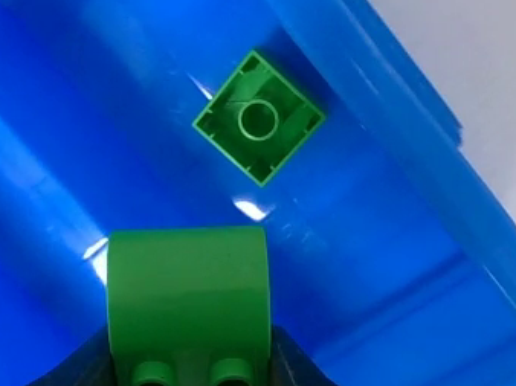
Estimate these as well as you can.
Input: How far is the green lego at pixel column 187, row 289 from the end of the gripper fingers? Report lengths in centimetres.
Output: 2.6
